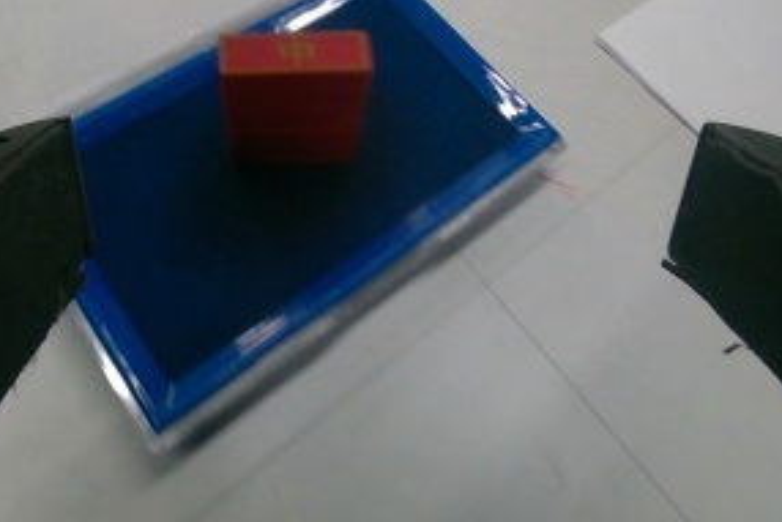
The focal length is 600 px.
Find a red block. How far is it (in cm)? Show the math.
Position in the image: (296, 77)
Endpoints: (225, 97), (367, 97)
Size in the image = 367 − 225 = 142 px
Actual size ≈ 3.3 cm
Distance from the camera = focal length × actual size ÷ size in the image = 600 × 3.3 ÷ 142 = 13.9 cm
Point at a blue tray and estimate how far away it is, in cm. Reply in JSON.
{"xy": [239, 250], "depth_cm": 15.1}
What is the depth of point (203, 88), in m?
0.169
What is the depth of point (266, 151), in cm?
15.5
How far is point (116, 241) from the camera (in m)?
0.149
